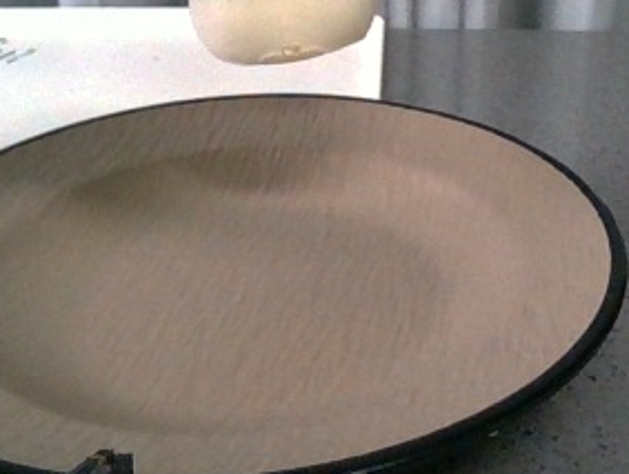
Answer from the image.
3D distance between point (x=598, y=36) and point (x=363, y=94):
226mm
3D distance between point (x=96, y=105) and point (x=158, y=147):
194mm
3D distance between point (x=287, y=181) and point (x=476, y=321):
118mm
nearer item, point (x=158, y=147) vs point (x=598, y=36):
point (x=158, y=147)
point (x=476, y=321) distance from lens:
256mm
point (x=287, y=181) distance from lens:
348mm
sensor-to-point (x=227, y=25) distance:
319mm
lens-to-point (x=96, y=105) distance:
529mm
